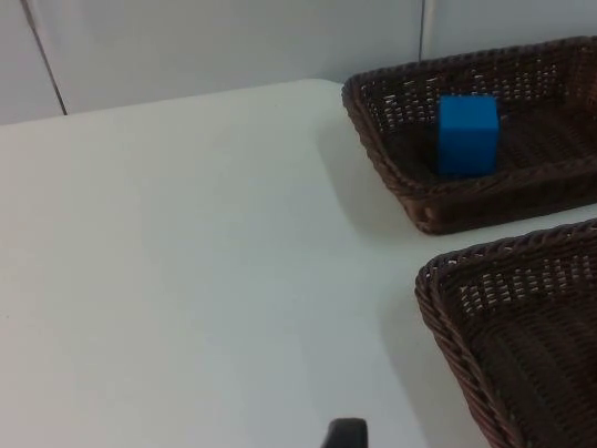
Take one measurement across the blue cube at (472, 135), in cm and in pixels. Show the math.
Real size ≈ 5.0 cm
Endpoints: (439, 135), (497, 135)
Size in pixels = 497 − 439 = 58 px
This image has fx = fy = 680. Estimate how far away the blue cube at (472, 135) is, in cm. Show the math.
Depth = focal length × real size ÷ size in pixels = 680 × 5.0 ÷ 58 = 58.6 cm
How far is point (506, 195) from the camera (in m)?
0.55
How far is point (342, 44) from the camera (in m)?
0.75
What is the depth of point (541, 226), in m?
0.60
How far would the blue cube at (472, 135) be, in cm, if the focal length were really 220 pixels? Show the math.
Depth = focal length × real size ÷ size in pixels = 220 × 5.0 ÷ 58 = 19.0 cm
